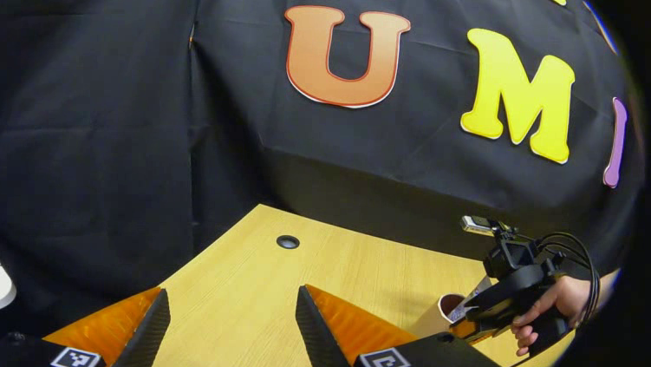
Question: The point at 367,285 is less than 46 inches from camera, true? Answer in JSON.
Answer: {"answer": true}

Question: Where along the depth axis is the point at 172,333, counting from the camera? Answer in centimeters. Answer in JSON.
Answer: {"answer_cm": 30.4}

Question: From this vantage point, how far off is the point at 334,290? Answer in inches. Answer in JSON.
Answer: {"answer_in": 19.8}

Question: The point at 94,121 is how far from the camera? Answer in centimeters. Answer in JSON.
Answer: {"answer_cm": 48.8}

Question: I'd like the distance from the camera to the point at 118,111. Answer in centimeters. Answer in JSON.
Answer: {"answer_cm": 52.7}

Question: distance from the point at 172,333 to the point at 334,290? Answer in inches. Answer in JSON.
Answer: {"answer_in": 12.0}

